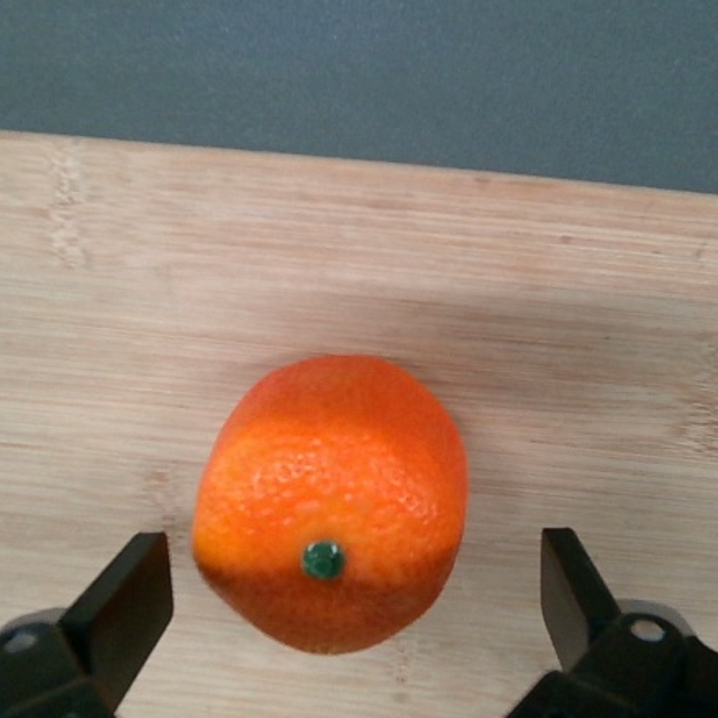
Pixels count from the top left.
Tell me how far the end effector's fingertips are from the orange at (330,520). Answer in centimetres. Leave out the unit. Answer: 4.0
